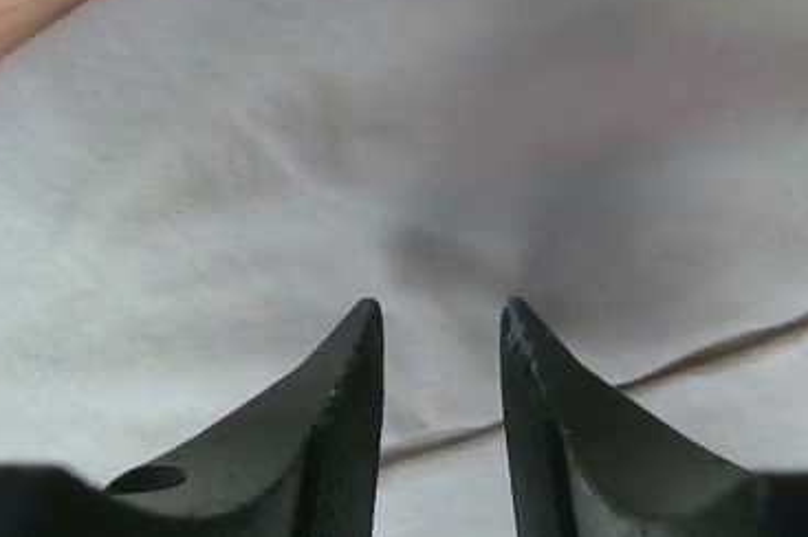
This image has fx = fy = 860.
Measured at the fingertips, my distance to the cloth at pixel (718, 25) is three inches.
